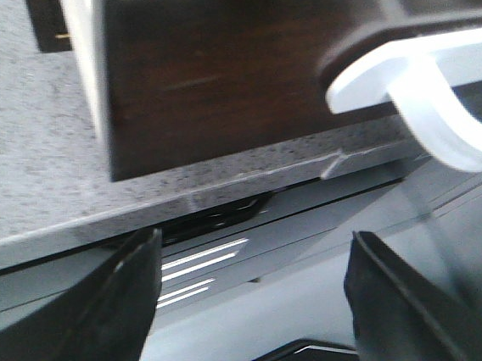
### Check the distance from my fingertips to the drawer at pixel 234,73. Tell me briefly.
Straight-line range from the fingertips to the drawer at pixel 234,73: 5.6 cm.

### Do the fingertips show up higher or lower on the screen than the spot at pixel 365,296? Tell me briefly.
In the photo, the fingertips appear higher than the spot at pixel 365,296.

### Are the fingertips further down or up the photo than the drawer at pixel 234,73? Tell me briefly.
The fingertips are further down in the photo.

